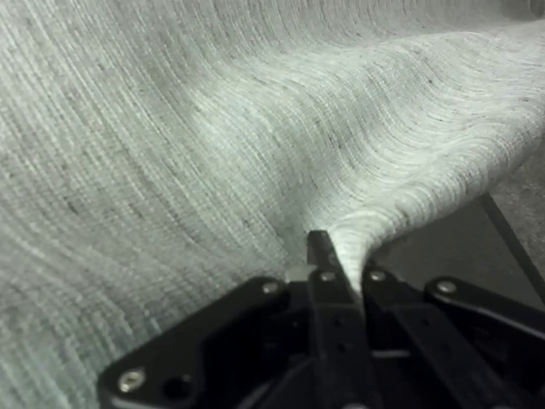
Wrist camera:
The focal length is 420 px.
What is the Euclidean distance between the spot at pixel 147,354 and the spot at pixel 315,312? Report lengths in millimetres. 41 mm
Work out whether the spot at pixel 147,354 or the spot at pixel 499,258 is the more distant one. the spot at pixel 499,258
Could you estimate how far the spot at pixel 498,218 is from the camera? Report lengths in millimetres. 1341 mm
Tell me how far into the scene the spot at pixel 305,288 sits, measured from the camera. Report lengths in millimetres. 128 mm
whats closer to the camera the spot at pixel 537,237 or the spot at pixel 442,348 the spot at pixel 442,348
